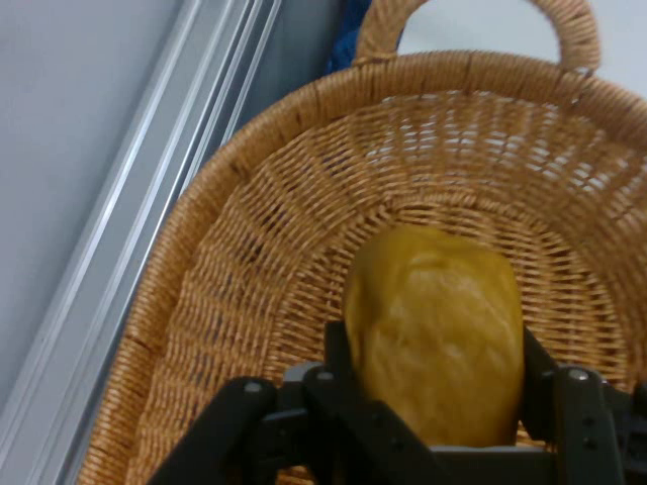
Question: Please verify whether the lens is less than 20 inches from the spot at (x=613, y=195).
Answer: Yes

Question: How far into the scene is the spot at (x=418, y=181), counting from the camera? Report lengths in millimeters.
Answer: 334

